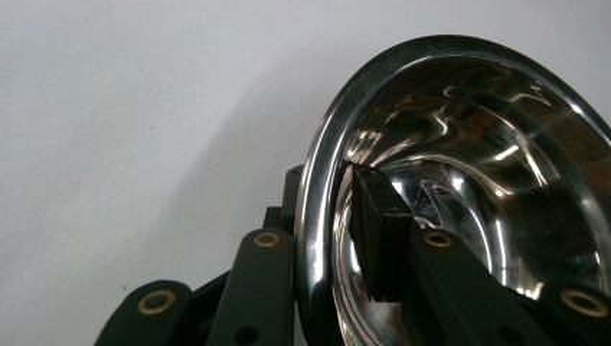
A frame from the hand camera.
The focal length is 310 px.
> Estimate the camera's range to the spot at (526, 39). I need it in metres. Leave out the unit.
0.190
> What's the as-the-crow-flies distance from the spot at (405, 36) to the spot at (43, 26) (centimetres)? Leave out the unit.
15.5
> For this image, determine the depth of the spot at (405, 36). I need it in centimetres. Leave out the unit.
16.1
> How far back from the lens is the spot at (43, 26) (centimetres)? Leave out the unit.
11.1
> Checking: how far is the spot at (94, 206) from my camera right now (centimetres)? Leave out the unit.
10.1
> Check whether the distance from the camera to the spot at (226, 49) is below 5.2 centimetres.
No.
